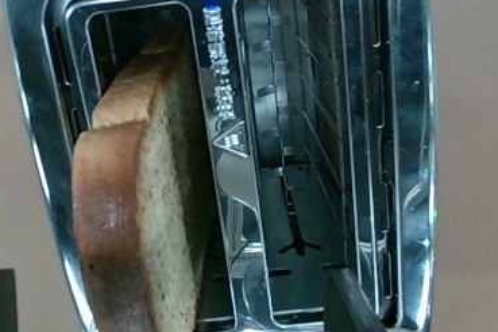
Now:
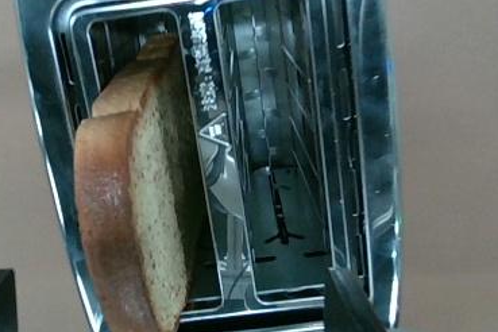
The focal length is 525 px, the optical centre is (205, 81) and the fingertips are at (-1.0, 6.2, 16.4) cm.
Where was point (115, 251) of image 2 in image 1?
[120, 288]
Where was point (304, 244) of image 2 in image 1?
[321, 256]
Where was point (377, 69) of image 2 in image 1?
[418, 73]
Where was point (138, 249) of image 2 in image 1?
[146, 283]
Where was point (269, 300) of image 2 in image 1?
[287, 322]
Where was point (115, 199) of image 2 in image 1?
[120, 228]
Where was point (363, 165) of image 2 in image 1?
[398, 179]
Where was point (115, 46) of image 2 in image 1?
[116, 38]
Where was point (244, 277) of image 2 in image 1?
[260, 293]
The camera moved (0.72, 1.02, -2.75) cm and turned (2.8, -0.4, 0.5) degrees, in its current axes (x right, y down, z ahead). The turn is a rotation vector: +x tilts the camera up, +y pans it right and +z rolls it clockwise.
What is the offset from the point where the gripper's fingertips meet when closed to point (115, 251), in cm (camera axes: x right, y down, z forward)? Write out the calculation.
Match in image 1: (120, 288)
Lens distortion: small
With the camera's turn undone = (120, 288) rotated by (-2.8, 0.4, -0.5) degrees = (124, 319)
Shift in y = 319 - 251 = 68 px
Pixels from centre = 319 - 81 = 238 px
Depth = (focal length × move down - pixels from centre × move ahead) / shift = (525 × 1.02 - 238 × (-2.75)) / 68 = (535.5 - (-654.5)) / 68 = 1190 / 68 = 17.5 cm
Right of the camera = (x - centre x) × depth / focal length = (115 - 205) × 17.5 / 525 = -3.0 cm
Down from the camera = (y - centre y) × depth / focal length = (251 - 81) × 17.5 / 525 = 5.7 cm
Offset = (right, down, depth) - fingertips = (-3.0, 5.7, 17.5) - (-1.0, 6.2, 16.4) = (-2.0, -0.5, 1.1) cm
Between the fingers? maybe
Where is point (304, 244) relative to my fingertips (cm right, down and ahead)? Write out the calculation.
Match in image 1: (321, 256)
Lens distortion: small
With the camera's turn undone = (321, 256) rotated by (-2.8, 0.4, -0.5) degrees = (329, 284)
Shift in y = 284 - 244 = 40 px
Pixels from centre = 284 - 81 = 203 px
Depth = (focal length × move down - pixels from centre × move ahead) / shift = (525 × 1.02 - 203 × (-2.75)) / 40 = (535.5 - (-558.25)) / 40 = 1093.75 / 40 = 27.3 cm
Right of the camera = (x - centre x) × depth / focal length = (304 - 205) × 27.3 / 525 = 5.1 cm
Down from the camera = (y - centre y) × depth / focal length = (244 - 81) × 27.3 / 525 = 8.5 cm
Offset = (right, down, depth) - fingertips = (5.1, 8.5, 27.3) - (-1.0, 6.2, 16.4) = (6.1, 2.3, 10.9) cm
Between the fingers? no
